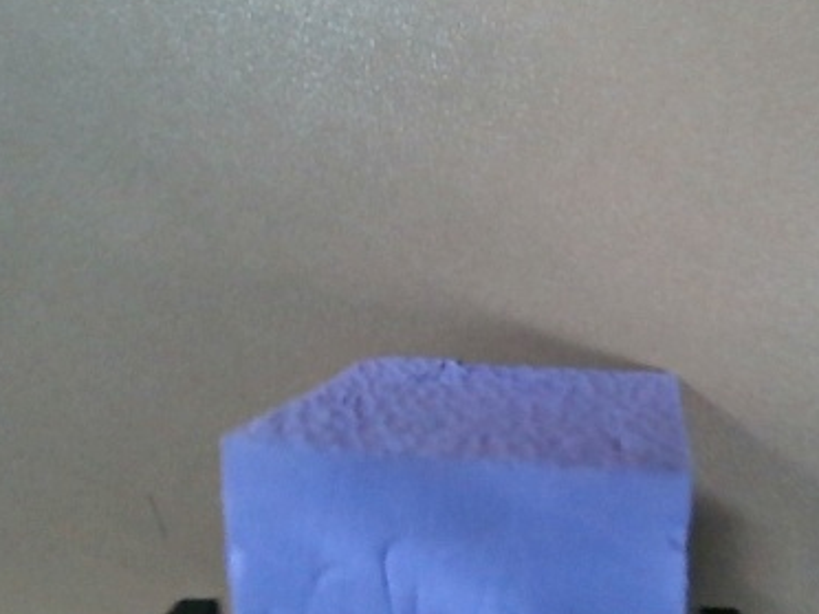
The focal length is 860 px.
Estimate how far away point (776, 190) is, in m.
0.15
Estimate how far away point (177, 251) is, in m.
0.17
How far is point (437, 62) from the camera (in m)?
0.16
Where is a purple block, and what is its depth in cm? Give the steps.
Pixel: (459, 535)
Edge pixels: (234, 604), (683, 604)
Apparent size = 683 - 234 = 449 px
Physical size ≈ 5.7 cm
Depth = focal length * physical size / apparent size = 860 * 5.7 / 449 = 10.9 cm
